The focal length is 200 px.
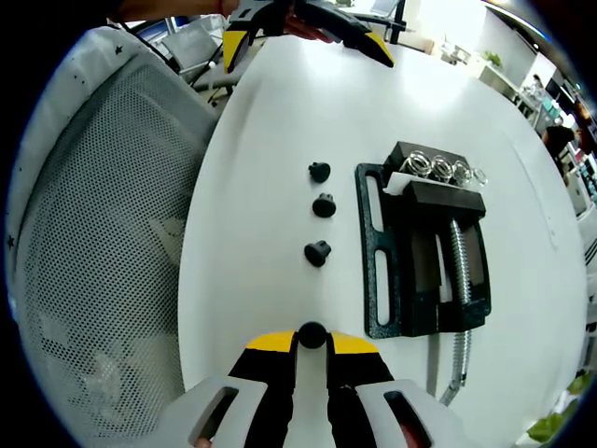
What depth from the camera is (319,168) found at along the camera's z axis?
0.536 feet

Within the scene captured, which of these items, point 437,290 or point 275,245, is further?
point 275,245

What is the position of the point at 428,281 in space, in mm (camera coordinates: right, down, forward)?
(85, 30, 120)

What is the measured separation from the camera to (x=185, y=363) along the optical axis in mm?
123

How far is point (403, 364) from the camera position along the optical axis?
12.3 cm

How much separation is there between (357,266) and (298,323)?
6.2 centimetres

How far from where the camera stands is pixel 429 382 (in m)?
0.115

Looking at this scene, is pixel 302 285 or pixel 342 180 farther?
pixel 342 180

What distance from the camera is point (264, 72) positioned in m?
0.261

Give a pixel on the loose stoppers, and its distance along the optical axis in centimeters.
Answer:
(324,205), 15.3 centimeters

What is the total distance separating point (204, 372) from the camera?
12.2cm

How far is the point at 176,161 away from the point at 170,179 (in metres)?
0.026

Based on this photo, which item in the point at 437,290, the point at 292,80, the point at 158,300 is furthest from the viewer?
the point at 292,80

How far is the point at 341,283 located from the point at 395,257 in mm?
46

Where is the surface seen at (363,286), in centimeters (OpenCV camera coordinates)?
(4.2, 3.6, 14.5)

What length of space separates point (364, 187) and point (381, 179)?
0.067 ft

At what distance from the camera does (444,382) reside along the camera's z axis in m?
0.113

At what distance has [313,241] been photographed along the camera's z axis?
0.157 meters

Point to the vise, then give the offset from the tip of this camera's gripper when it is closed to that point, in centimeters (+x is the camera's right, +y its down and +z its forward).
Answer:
[424, 244], offset (8.2, -5.8, 0.3)
